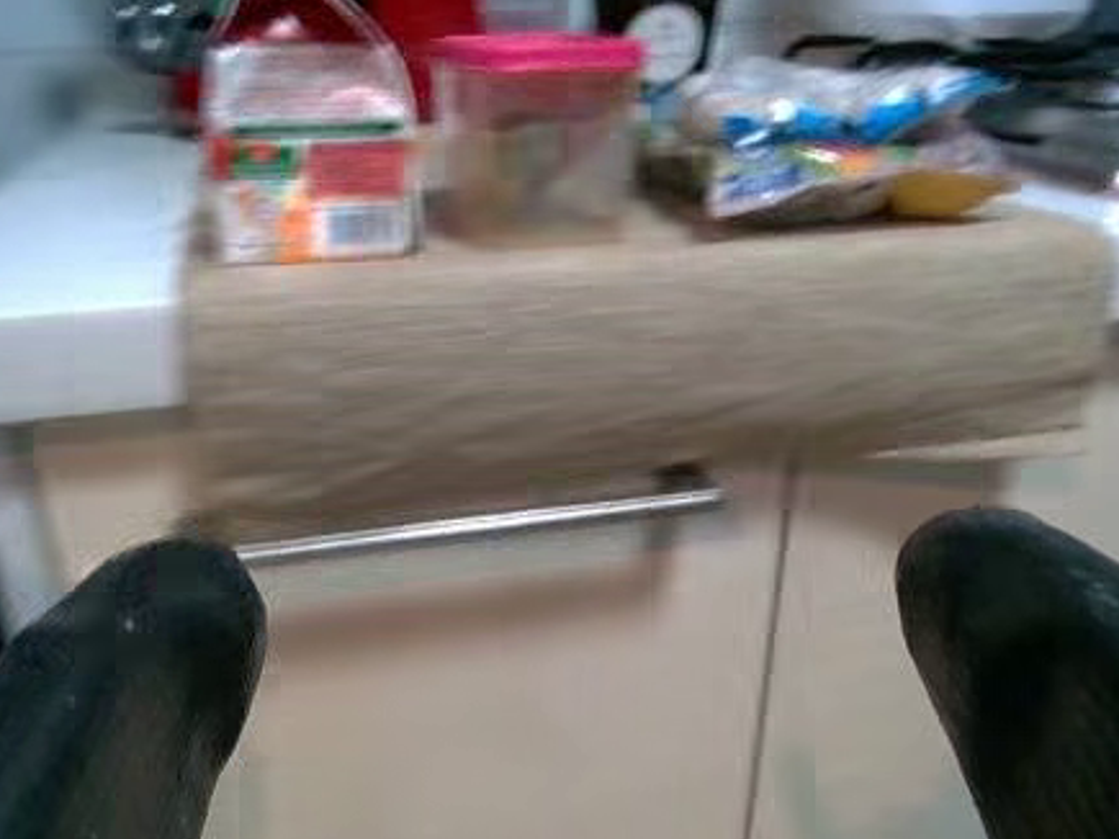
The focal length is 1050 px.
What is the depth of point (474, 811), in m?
0.47
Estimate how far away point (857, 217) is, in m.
0.39
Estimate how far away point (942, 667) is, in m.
0.09
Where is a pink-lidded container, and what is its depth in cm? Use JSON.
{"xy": [533, 109], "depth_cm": 34.3}
